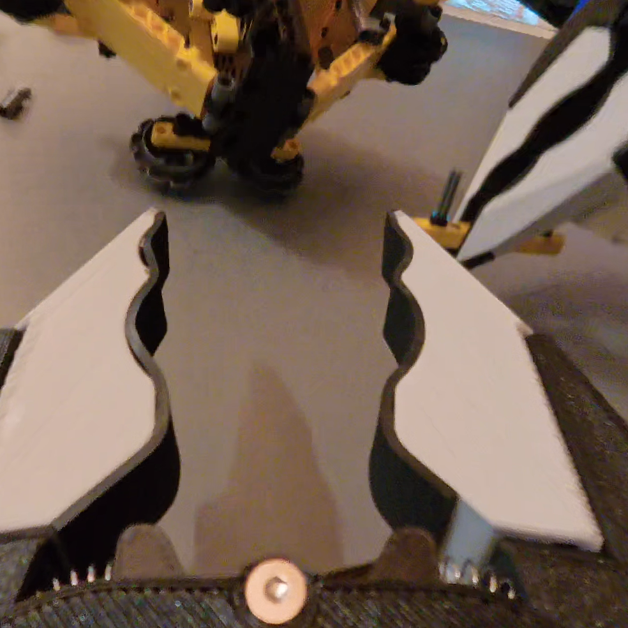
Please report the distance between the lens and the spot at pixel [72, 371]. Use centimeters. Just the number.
8.2
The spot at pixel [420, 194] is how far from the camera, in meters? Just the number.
0.308
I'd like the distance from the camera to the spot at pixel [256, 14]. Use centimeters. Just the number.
16.4
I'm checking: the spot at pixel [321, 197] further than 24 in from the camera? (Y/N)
N.
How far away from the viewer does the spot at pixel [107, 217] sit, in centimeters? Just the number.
21.3
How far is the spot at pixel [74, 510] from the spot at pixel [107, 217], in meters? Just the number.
0.174
